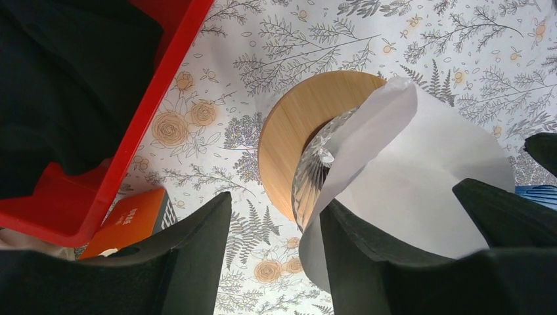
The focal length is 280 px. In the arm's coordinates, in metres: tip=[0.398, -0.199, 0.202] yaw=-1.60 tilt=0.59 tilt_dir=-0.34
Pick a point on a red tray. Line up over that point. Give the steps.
Red tray: pixel (58, 216)
Spot straight below the gripper: (262, 166)
Gap right in the image ≈ -0.184 m
Gap up in the image ≈ -0.069 m
Image right, in the arm's axes = (cos(yaw), sin(yaw)) = (cos(-1.60), sin(-1.60)) = (-0.029, -1.000)
Image up, in the arm's axes = (-sin(yaw), cos(yaw)) = (1.000, -0.029)
Move = gap right × image right + gap up × image up = -0.184 × (-0.029, -1.000) + (-0.069) × (1.000, -0.029) = (-0.064, 0.186) m
New position = tip + move = (0.398, -0.199) + (-0.064, 0.186) = (0.334, -0.013) m
Length of the move = √((-0.064)² + 0.186²) = 0.197 m
Lined up before the move (within 0.02 m)? 0.197 ≥ 0.02, so no
